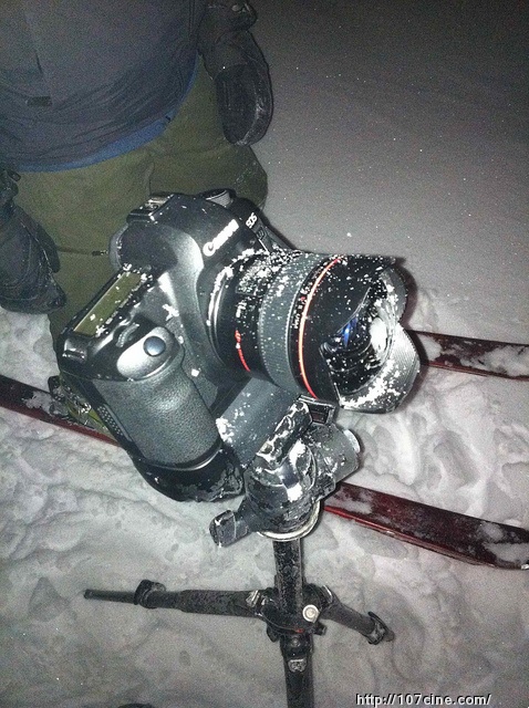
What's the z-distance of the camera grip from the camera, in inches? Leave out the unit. 14.8
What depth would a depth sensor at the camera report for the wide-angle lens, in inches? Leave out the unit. 13.9
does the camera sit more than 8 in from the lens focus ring yes
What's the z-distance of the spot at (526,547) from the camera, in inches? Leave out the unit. 22.6
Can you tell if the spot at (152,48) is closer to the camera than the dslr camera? no
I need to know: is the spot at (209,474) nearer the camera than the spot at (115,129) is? yes
